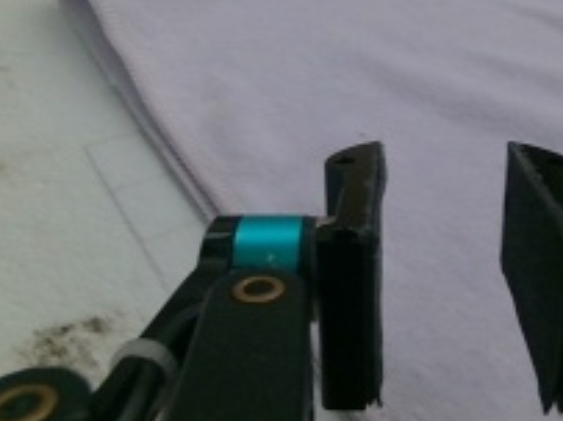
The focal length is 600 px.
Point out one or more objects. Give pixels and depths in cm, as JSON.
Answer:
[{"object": "towel", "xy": [464, 56], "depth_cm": 29.3}]

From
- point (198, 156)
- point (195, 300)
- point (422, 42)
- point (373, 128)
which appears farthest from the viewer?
point (422, 42)

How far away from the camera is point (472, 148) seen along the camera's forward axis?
243 mm

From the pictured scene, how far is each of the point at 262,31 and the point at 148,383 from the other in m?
0.24

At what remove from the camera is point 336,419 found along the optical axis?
6.37 inches

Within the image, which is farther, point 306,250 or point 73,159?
point 73,159

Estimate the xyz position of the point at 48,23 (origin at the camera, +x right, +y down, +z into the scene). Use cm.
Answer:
(-9.7, -8.0, 27.0)

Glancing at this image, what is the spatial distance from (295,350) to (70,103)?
0.20 meters

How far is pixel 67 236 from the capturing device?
19.4cm

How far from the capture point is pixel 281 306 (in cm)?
7.0

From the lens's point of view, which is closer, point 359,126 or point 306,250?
point 306,250

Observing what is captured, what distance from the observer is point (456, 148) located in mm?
242

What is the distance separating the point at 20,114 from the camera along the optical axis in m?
0.23

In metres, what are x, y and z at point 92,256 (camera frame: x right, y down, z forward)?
(-0.054, 0.013, 0.190)

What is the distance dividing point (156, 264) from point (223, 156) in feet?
0.17

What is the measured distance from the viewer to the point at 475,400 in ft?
0.55

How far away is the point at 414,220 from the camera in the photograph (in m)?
0.21

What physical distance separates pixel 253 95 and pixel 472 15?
0.514 ft
